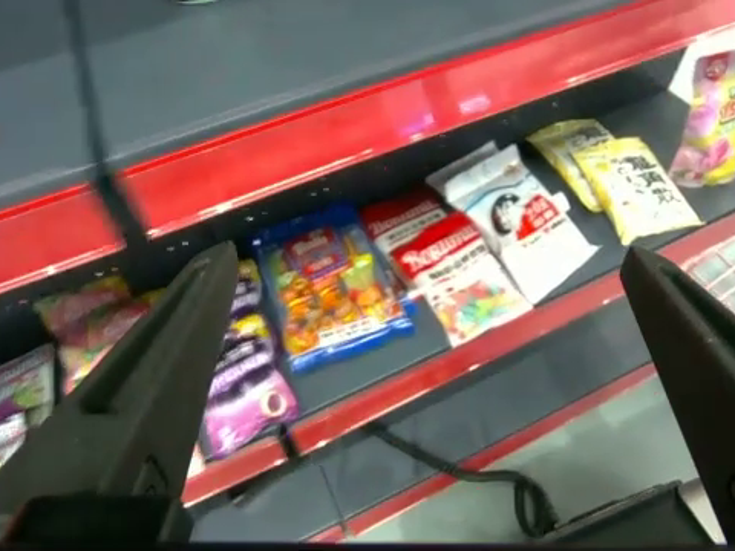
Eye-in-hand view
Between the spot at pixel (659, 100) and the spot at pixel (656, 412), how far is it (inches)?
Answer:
25.9 in
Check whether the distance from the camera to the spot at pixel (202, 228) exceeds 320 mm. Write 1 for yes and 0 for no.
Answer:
1
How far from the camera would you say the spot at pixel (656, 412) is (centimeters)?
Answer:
106.8 cm
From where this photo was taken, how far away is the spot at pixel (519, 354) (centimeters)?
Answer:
106.8 cm
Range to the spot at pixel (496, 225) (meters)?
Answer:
0.707 m
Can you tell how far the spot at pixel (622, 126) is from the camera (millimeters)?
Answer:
874 mm
